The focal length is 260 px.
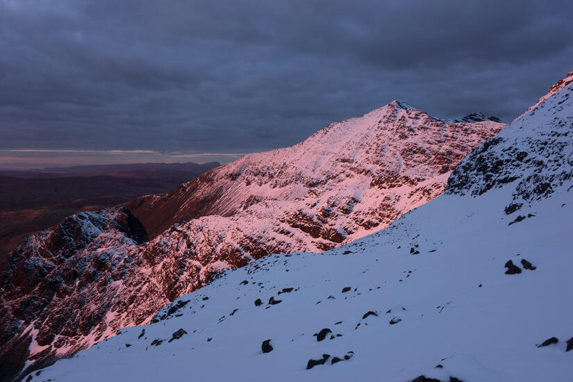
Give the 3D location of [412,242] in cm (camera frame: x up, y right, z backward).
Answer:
(-472, 1148, -2412)

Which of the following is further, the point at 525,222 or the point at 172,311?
the point at 172,311

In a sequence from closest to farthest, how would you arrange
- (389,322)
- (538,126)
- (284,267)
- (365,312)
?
(389,322) → (365,312) → (284,267) → (538,126)

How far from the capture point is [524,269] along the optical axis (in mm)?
9859

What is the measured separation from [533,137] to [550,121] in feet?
8.43

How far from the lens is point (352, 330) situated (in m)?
9.59

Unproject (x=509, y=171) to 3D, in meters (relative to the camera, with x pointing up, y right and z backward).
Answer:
(2.32, 27.02, -32.03)

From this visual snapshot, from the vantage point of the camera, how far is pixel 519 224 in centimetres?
1738

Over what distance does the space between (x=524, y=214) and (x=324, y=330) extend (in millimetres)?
18651

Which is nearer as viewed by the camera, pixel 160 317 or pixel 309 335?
pixel 309 335

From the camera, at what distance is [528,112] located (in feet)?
141

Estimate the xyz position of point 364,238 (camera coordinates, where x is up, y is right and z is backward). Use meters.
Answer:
(-6.75, 11.04, -37.50)

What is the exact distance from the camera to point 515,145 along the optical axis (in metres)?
35.0

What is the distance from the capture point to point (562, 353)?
4902 mm

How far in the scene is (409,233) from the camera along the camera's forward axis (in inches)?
1161

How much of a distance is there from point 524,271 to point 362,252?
668 inches

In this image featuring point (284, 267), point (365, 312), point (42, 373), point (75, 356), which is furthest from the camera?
point (284, 267)

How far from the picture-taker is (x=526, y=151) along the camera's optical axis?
106ft

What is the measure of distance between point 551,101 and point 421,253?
123 ft

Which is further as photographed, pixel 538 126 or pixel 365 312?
pixel 538 126

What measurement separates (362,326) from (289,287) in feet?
35.9

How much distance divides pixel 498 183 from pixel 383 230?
1454 centimetres

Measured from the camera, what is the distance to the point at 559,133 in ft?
95.5
